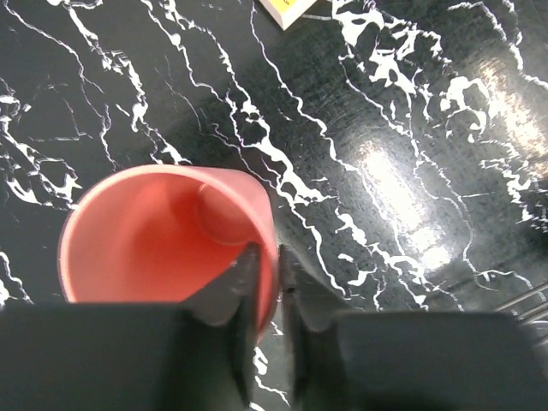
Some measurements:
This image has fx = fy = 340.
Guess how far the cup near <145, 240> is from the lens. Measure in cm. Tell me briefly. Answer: I'd estimate 18.0 cm.
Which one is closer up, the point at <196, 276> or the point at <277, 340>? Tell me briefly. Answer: The point at <196, 276> is closest.
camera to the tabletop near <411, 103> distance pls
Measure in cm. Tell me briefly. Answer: Looks like 23.2 cm.
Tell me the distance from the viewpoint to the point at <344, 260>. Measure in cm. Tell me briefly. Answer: Roughly 25.6 cm from the viewpoint.
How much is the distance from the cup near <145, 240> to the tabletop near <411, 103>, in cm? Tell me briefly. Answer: About 19.5 cm.
